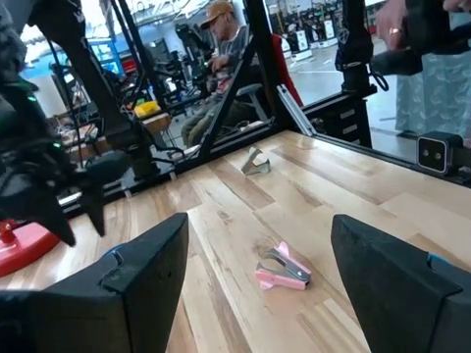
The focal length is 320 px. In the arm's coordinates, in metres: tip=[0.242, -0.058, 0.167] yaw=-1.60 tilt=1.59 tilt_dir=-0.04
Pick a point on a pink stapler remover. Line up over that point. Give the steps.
Pink stapler remover: at (285, 270)
Where the gripper would land: below the image
Error right in the image ≈ -0.005 m
Error up in the image ≈ 0.187 m
Image right, in the arm's axes = (cos(yaw), sin(yaw)) = (cos(-1.60), sin(-1.60)) = (-0.029, -1.000)
Image up, in the arm's axes = (-sin(yaw), cos(yaw)) = (1.000, -0.029)
Move = error right × image right + error up × image up = -0.005 × (-0.029, -1.000) + 0.187 × (1.000, -0.029) = (0.187, 0.000) m
New position = tip + move = (0.242, -0.058) + (0.187, 0.000) = (0.429, -0.058) m
Length of the move = √(0.187² + 0.000²) = 0.187 m
Lined up to begin with (within 0.02 m)? 0.187 ≥ 0.02, so no
